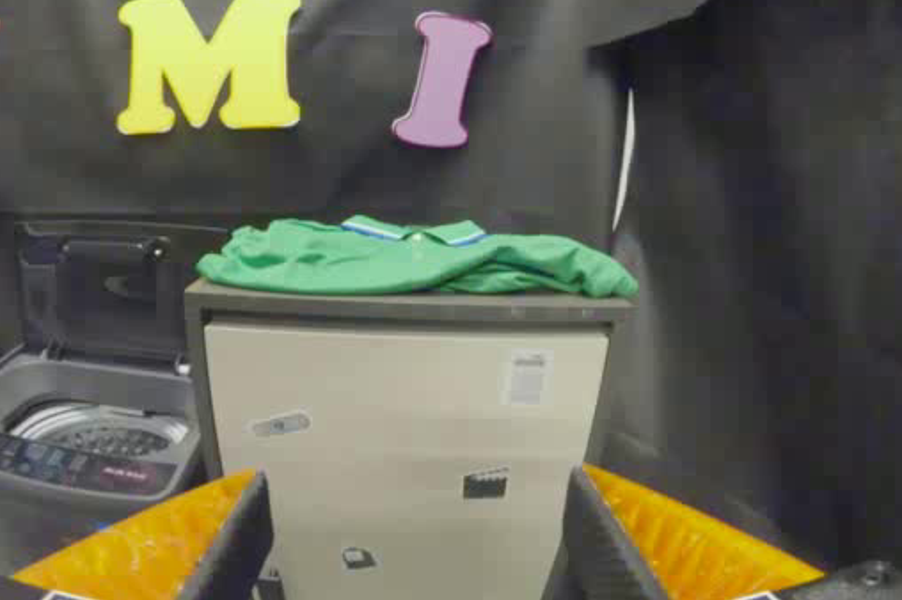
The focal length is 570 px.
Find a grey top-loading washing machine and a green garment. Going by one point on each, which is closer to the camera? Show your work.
Grey top-loading washing machine: at (66, 462), depth ~ 45.7 cm
Green garment: at (416, 258), depth ~ 52.5 cm
Comparison: 45.7 < 52.5
Answer: grey top-loading washing machine
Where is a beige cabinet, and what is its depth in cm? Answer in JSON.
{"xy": [405, 496], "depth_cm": 51.5}
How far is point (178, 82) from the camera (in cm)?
95.8
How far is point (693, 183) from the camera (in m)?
0.81
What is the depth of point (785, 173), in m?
0.59
